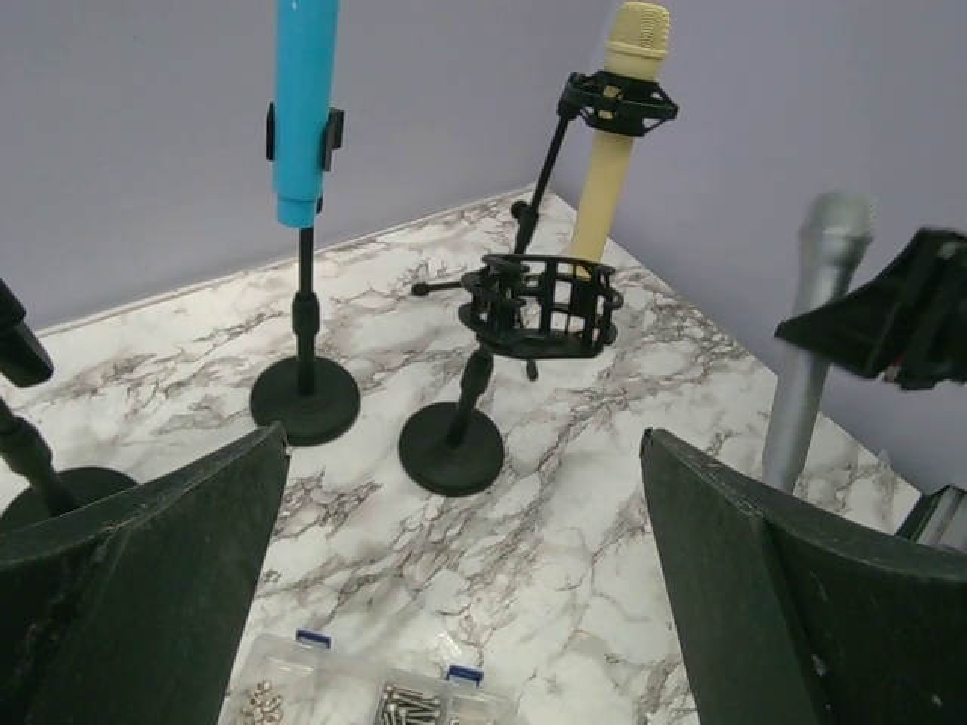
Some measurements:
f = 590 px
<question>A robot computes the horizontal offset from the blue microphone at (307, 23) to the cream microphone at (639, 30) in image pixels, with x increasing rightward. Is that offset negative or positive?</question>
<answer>positive</answer>
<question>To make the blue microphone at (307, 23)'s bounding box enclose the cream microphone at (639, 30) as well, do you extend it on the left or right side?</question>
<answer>right</answer>
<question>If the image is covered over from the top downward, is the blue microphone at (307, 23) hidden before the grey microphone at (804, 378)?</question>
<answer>yes</answer>
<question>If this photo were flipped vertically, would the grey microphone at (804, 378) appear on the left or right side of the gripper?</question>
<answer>right</answer>
